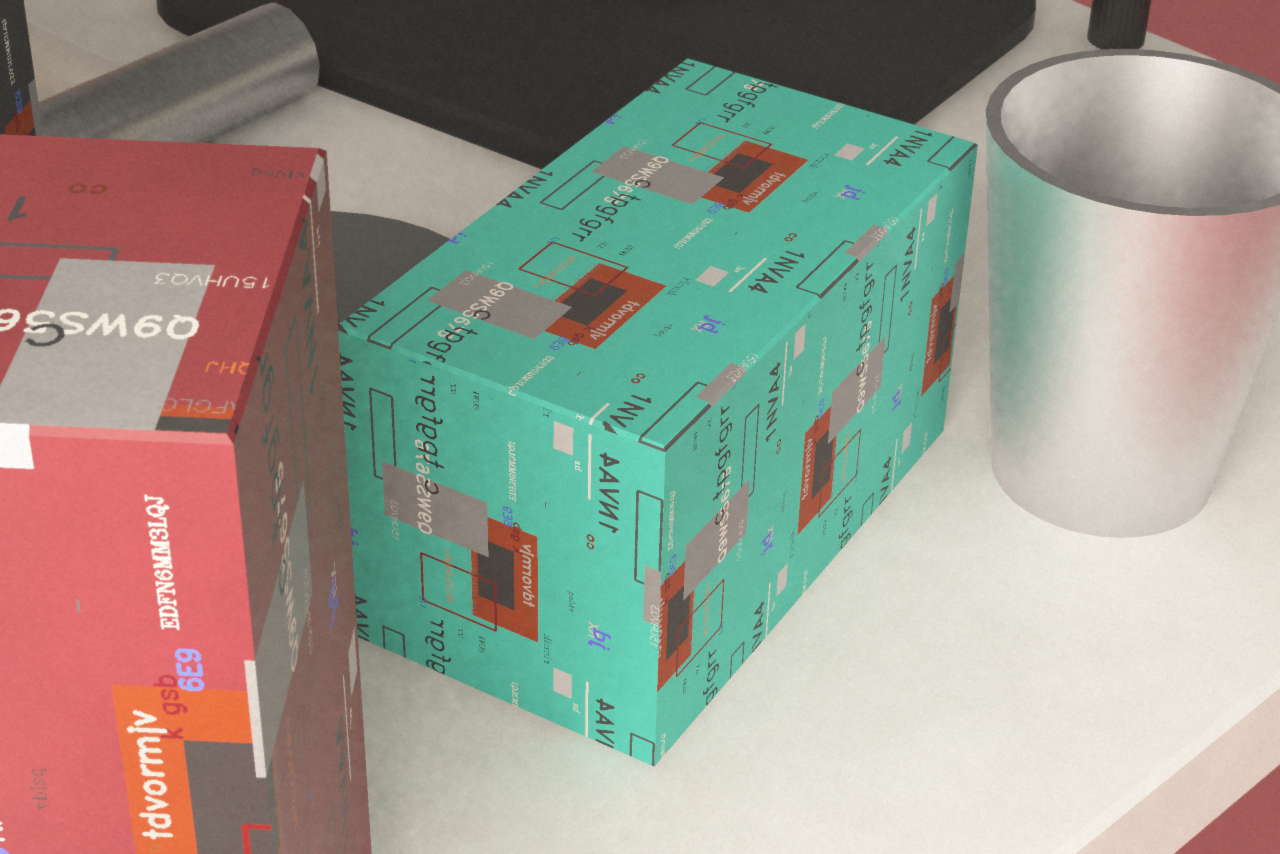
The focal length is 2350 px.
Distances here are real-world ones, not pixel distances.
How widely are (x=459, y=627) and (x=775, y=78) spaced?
247 millimetres

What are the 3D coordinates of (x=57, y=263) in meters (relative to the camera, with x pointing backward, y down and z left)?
(-0.265, -0.018, 0.066)

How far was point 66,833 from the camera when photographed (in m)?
0.274

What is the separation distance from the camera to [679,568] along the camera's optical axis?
16.34 inches

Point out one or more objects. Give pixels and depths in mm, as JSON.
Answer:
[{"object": "cup", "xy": [1127, 285], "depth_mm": 451}]

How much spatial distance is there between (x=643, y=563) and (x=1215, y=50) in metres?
1.722

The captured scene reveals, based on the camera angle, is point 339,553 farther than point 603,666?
No

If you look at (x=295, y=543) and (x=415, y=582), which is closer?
(x=295, y=543)

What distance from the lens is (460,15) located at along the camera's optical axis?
667 mm

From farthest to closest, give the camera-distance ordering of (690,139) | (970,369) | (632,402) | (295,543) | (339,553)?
(970,369)
(690,139)
(632,402)
(339,553)
(295,543)

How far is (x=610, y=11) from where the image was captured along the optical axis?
0.671 metres

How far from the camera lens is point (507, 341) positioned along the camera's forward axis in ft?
1.370

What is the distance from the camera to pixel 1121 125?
49.8 centimetres

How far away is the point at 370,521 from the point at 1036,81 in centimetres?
16.5

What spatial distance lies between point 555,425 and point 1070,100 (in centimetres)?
15.3

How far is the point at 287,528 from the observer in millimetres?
274

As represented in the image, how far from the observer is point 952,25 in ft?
2.194

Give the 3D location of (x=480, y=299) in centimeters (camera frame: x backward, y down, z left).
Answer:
(-42.9, -2.3, 2.9)
